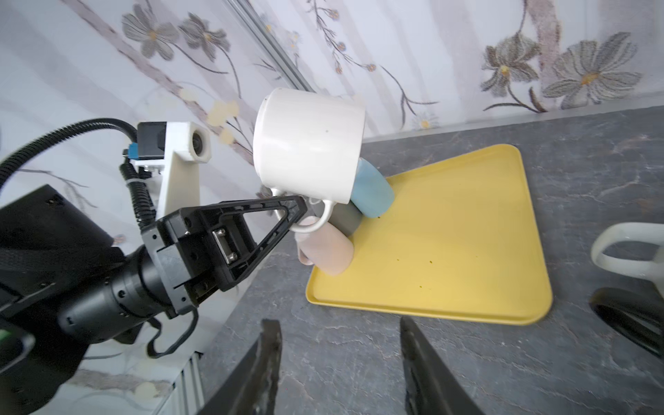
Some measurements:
Input: In a depth map coloured red for near and blue for far, would the blue cup @ 372,194 be bluer than the white mug?
Output: yes
Input: If a waterline drawn on the image rose steadily from its bottom edge, which of the white mug or the pink cup @ 327,251 would it reach last?
Output: the white mug
